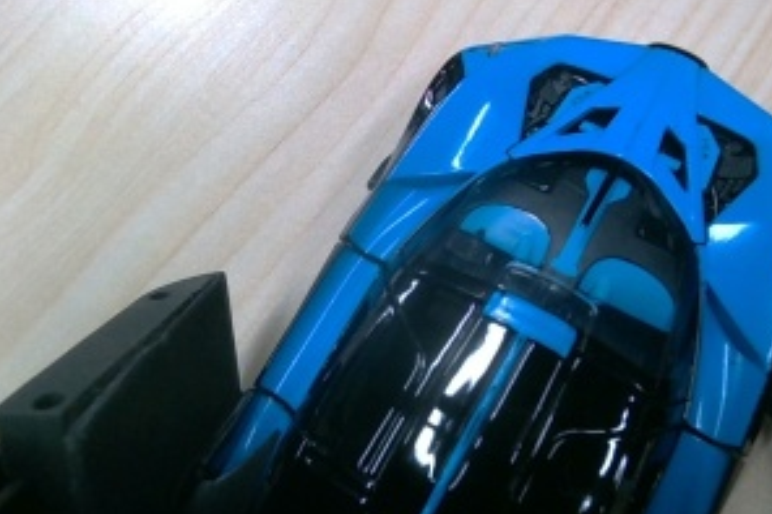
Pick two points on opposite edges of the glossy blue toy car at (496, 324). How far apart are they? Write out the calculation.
Real size ≈ 5.7 cm
Endpoints: (342, 237), (734, 460)
Size in pixels = √((734 - 342)² + (460 - 237)²) = 451 px
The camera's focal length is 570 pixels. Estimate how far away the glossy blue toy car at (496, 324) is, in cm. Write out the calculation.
Distance = focal length × real size / size in pixels = 570 × 5.7 / 451 = 7.2 cm
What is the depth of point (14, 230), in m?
0.118
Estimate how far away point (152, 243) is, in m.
0.115
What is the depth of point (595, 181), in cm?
7.6
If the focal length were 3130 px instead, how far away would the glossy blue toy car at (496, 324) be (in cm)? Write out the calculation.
Distance = focal length × real size / size in pixels = 3130 × 5.7 / 451 = 39.6 cm
